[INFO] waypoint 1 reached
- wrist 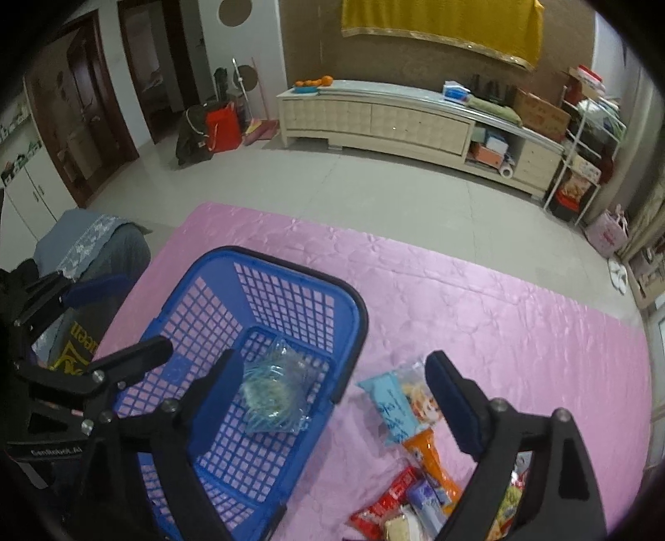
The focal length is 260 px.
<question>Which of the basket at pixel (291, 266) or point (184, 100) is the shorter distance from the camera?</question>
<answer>Depth-wise, of the basket at pixel (291, 266) and point (184, 100), the nearer is the basket at pixel (291, 266).</answer>
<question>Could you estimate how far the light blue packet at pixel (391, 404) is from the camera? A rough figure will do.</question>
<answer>The camera depth at the light blue packet at pixel (391, 404) is 22 centimeters.</answer>
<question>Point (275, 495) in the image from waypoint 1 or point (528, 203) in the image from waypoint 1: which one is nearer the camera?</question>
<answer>Of the two, point (275, 495) in the image from waypoint 1 and point (528, 203) in the image from waypoint 1, the one nearest the camera is point (275, 495) in the image from waypoint 1.</answer>
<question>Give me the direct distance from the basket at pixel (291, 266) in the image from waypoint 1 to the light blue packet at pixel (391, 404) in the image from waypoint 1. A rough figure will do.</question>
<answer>The basket at pixel (291, 266) in the image from waypoint 1 and the light blue packet at pixel (391, 404) in the image from waypoint 1 are 16 centimeters apart.</answer>
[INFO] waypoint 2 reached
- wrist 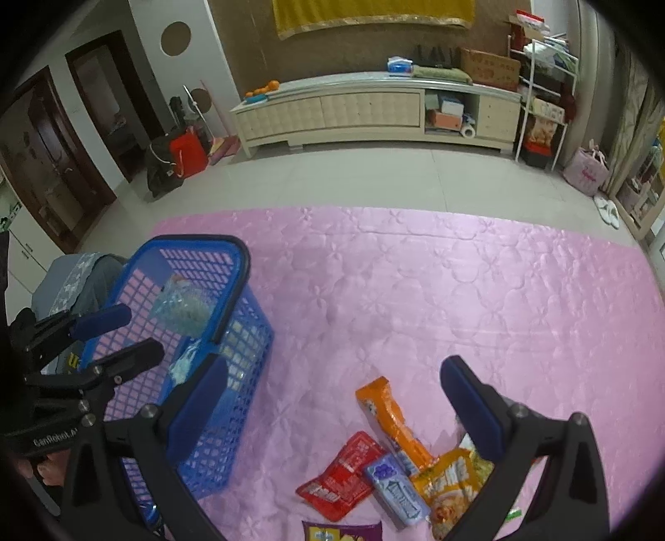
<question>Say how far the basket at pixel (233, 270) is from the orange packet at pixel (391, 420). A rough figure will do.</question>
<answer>Taking depth into account, the basket at pixel (233, 270) and the orange packet at pixel (391, 420) are 17 centimeters apart.</answer>
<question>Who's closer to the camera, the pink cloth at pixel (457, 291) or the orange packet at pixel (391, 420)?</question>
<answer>From the camera's viewpoint, the closer of the pink cloth at pixel (457, 291) and the orange packet at pixel (391, 420) is the orange packet.</answer>
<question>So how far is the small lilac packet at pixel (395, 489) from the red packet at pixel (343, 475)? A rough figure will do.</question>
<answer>The Euclidean distance from the small lilac packet at pixel (395, 489) to the red packet at pixel (343, 475) measures 5 centimeters.</answer>
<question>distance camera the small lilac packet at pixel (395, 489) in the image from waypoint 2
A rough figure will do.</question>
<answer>The camera is separated from the small lilac packet at pixel (395, 489) in the image from waypoint 2 by 15 centimeters.</answer>
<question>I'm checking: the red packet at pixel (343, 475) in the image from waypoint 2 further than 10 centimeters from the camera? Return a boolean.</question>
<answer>true</answer>
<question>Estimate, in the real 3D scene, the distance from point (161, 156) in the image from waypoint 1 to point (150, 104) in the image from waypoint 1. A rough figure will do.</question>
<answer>The vector from point (161, 156) in the image from waypoint 1 to point (150, 104) in the image from waypoint 1 has a length of 173 centimeters.</answer>
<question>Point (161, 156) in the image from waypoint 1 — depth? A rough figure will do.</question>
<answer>Along the camera's viewing axis, point (161, 156) in the image from waypoint 1 is 161 centimeters out.</answer>
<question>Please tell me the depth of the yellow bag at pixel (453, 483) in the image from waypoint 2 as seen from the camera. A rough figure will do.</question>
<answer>The distance from the camera to the yellow bag at pixel (453, 483) in the image from waypoint 2 is 14 centimeters.</answer>
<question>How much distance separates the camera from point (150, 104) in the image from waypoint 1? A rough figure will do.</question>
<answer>Point (150, 104) in the image from waypoint 1 has a depth from the camera of 209 centimeters.</answer>
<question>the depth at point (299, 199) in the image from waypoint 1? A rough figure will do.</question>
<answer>In camera coordinates, point (299, 199) in the image from waypoint 1 has a depth of 110 centimeters.</answer>
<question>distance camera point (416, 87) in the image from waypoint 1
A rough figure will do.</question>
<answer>Measured from the camera, point (416, 87) in the image from waypoint 1 is 112 centimeters away.</answer>
